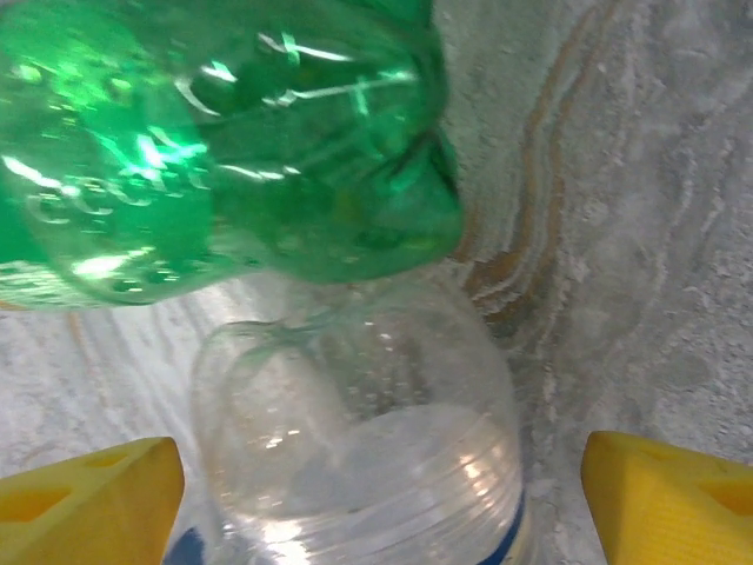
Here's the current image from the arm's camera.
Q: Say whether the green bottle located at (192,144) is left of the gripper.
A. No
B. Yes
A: B
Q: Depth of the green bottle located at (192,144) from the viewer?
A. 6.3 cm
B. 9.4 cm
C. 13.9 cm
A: A
